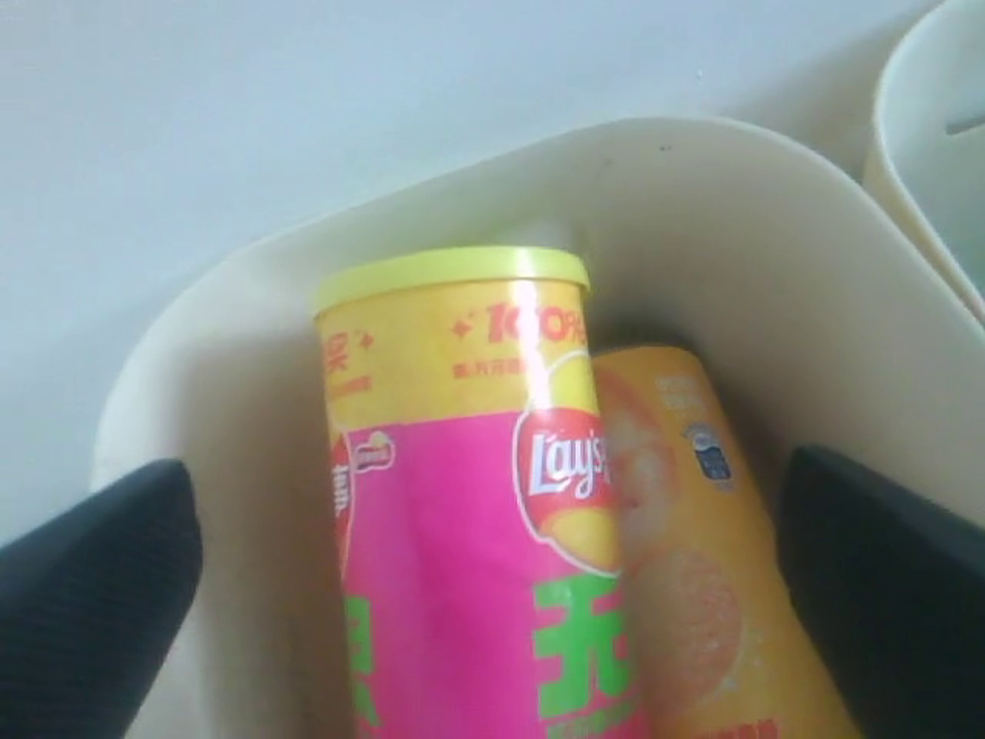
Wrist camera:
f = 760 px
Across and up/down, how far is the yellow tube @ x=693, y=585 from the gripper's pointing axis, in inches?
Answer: You'd move 2.0 inches right and 2.3 inches down.
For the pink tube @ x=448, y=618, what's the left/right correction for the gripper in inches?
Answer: Roughly 0.4 inches left.
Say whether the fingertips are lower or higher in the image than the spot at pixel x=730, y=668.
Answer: In the image, the fingertips appear higher than the spot at pixel x=730, y=668.
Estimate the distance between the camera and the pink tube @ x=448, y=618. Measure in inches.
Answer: Maybe 5.9 inches.
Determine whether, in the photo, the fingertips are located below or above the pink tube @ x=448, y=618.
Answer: In the photo, the fingertips are above the pink tube @ x=448, y=618.
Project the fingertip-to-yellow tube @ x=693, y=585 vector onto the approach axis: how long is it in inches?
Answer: 2.4 inches ahead.
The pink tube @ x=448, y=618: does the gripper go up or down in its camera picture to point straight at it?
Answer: In the picture, down.
